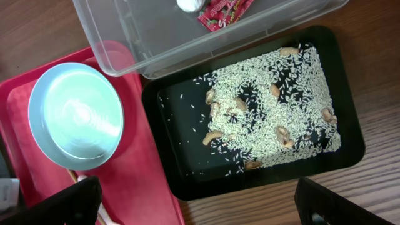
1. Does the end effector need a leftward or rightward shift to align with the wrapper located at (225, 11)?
Right.
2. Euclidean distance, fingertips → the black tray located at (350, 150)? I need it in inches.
The black tray located at (350, 150) is 10 inches away.
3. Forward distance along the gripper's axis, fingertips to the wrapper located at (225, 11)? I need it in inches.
Roughly 10 inches.
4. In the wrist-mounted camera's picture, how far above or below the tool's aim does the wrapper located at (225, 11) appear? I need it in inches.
3 inches up relative to the gripper axis.
